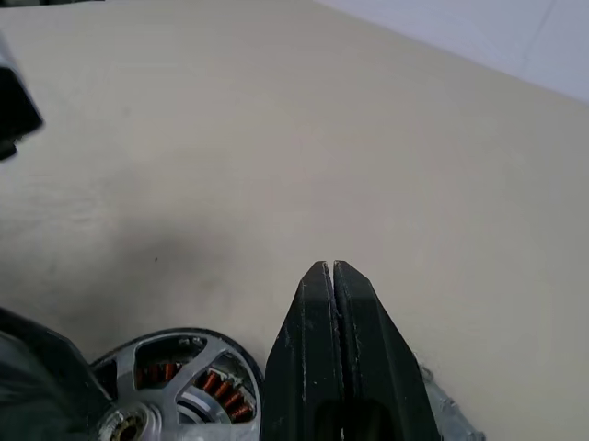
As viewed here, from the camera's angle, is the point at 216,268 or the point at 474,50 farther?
the point at 474,50

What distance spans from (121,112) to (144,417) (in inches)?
11.37

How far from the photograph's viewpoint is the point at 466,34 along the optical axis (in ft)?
1.60

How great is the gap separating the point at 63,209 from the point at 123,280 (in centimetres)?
7.7

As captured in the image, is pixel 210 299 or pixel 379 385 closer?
pixel 379 385

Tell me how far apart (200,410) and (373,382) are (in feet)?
0.28

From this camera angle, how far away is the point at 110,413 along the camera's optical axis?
11.5cm

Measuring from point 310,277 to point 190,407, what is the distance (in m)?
0.07

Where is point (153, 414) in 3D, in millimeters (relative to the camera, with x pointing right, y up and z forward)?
(-43, -61, 115)

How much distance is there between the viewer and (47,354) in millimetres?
98

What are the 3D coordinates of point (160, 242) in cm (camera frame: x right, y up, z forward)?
(-7.5, -1.1, 21.3)

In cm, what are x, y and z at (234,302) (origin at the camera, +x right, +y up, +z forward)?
(-2.8, -4.0, 18.5)

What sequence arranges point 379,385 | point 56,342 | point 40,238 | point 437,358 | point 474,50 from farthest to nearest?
point 474,50 → point 40,238 → point 437,358 → point 56,342 → point 379,385

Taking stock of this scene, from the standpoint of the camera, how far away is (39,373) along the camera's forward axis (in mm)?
99

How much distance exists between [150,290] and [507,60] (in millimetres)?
516

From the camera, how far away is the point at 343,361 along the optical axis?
0.07 meters

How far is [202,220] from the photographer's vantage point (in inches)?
9.06

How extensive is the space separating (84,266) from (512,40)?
53.9 centimetres

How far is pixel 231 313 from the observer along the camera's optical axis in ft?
0.59

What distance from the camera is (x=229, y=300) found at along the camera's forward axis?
0.18 metres

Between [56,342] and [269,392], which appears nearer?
[269,392]

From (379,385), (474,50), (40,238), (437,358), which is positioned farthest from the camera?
(474,50)

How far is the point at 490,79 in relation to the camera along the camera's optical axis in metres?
0.47
